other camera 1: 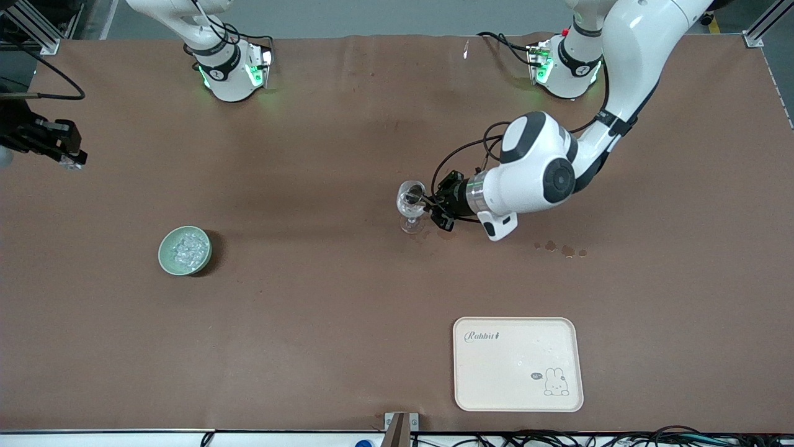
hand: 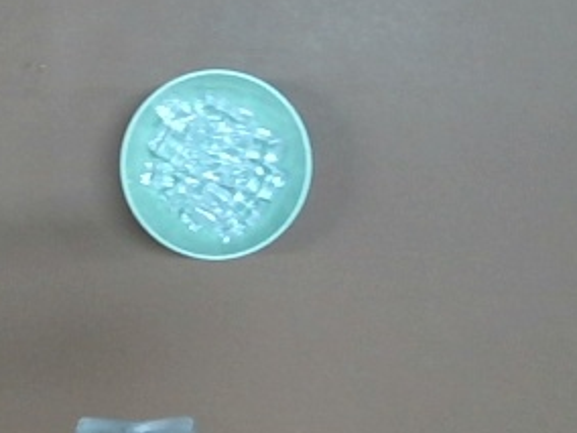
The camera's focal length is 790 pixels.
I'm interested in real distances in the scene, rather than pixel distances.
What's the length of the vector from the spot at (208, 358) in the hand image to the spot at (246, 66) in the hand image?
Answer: From the spot at (208, 358) in the hand image to the spot at (246, 66) in the hand image it is 23.2 cm.
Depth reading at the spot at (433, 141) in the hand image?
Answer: The spot at (433, 141) in the hand image appears at a camera distance of 62.6 cm.
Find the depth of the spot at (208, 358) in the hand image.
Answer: The picture puts the spot at (208, 358) in the hand image at a depth of 62.8 cm.
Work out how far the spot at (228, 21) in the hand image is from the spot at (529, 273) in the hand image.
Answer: Going straight from the spot at (228, 21) in the hand image to the spot at (529, 273) in the hand image covers 30.9 cm.
